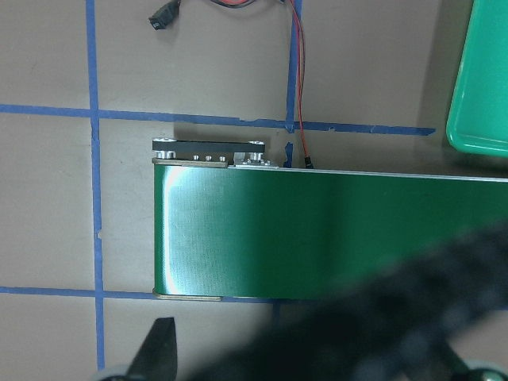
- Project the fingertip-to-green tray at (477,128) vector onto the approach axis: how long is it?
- About 0.318 meters
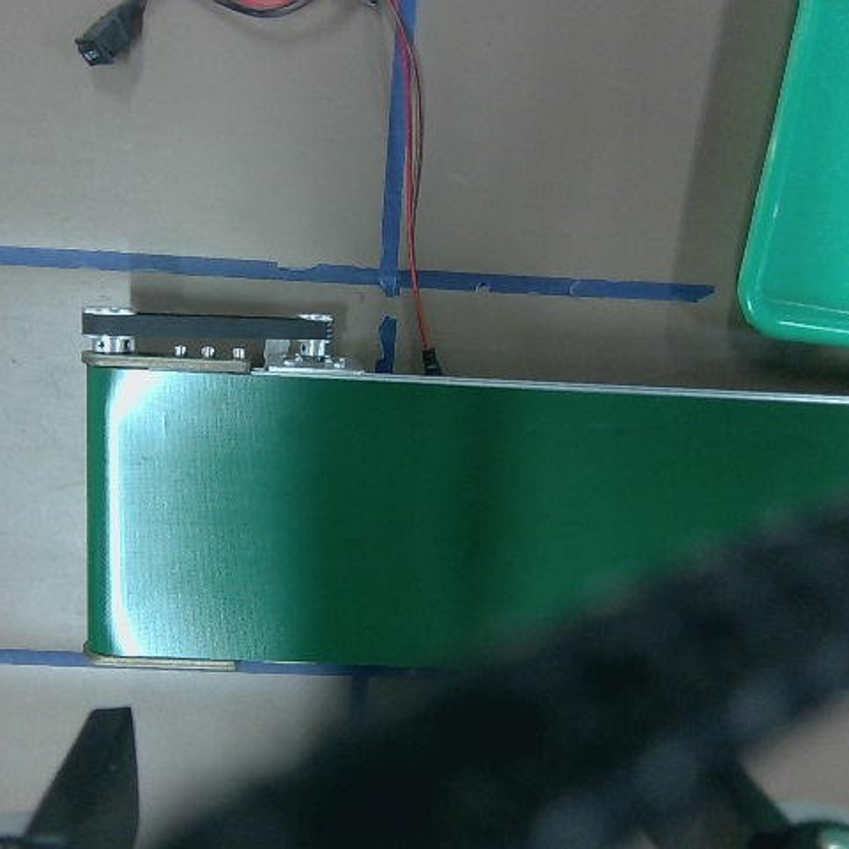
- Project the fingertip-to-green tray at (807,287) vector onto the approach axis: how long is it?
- About 0.318 meters
